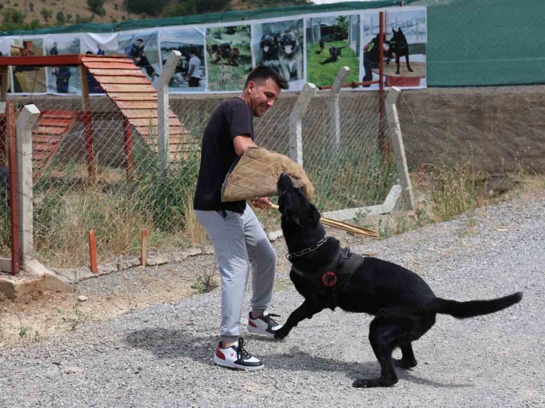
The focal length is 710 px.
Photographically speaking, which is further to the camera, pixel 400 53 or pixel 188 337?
pixel 400 53

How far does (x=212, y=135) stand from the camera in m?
4.22

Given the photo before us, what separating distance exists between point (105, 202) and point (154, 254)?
2.37ft

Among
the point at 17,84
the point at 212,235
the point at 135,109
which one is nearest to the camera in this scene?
the point at 212,235

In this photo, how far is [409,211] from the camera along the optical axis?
9447 millimetres

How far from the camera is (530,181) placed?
990 centimetres

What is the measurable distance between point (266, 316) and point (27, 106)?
2.75 meters

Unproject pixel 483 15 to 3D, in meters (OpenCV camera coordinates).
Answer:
(3.07, -2.76, 10.29)

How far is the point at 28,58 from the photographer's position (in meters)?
11.1

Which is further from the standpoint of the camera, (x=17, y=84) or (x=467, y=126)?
(x=17, y=84)

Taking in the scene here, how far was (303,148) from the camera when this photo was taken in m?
9.72

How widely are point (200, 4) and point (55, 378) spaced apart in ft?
139

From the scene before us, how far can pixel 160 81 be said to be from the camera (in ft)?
24.9

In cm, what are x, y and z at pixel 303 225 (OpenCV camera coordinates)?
(18, 13, 422)

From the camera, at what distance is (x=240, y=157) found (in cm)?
405

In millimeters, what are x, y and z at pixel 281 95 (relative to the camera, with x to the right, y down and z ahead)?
(152, -1790, 11655)

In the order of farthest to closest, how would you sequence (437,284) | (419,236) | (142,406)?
(419,236) > (437,284) > (142,406)

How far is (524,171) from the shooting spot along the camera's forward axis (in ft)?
33.1

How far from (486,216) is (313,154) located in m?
2.39

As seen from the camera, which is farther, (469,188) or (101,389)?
(469,188)

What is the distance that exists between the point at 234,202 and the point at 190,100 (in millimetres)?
8604

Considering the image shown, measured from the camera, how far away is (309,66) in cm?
1146

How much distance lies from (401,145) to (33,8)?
40.4 metres
